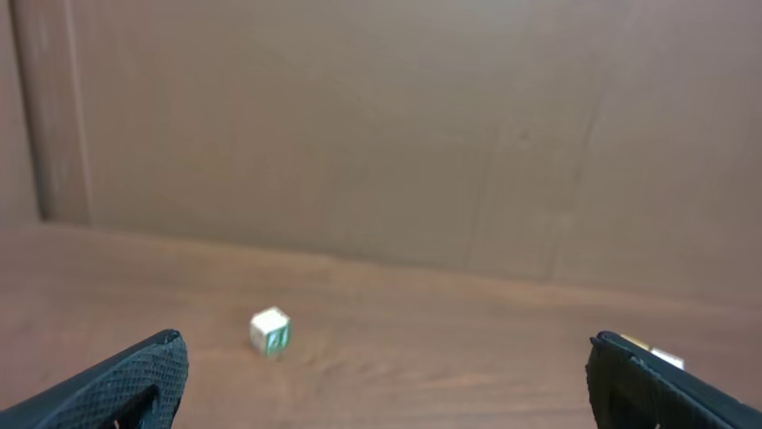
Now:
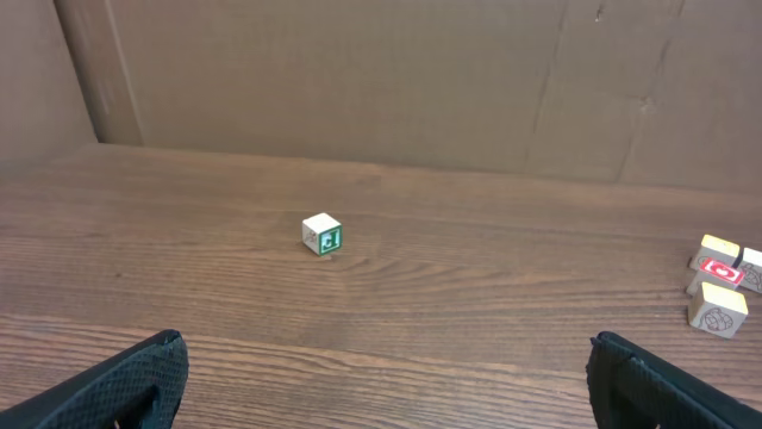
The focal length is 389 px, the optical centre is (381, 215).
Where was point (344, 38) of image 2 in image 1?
[305, 142]
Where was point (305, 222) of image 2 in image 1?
[254, 320]
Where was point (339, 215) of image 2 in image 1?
[288, 310]
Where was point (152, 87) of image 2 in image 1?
[111, 170]
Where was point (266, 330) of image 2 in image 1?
out of view
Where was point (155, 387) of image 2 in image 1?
on the gripper
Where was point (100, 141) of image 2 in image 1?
[46, 218]
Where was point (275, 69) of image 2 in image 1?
[237, 163]
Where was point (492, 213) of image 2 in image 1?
[435, 311]
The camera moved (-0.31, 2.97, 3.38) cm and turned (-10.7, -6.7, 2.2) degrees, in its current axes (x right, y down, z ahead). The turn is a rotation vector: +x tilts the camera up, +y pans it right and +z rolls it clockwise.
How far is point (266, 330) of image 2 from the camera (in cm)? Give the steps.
Same point in image 1: out of view, so can't triangulate
Depth ≈ 31.0 cm
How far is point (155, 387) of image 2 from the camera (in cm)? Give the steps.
Same point in image 1: it moves with the camera, so can't triangulate
Depth ≈ 8.2 cm
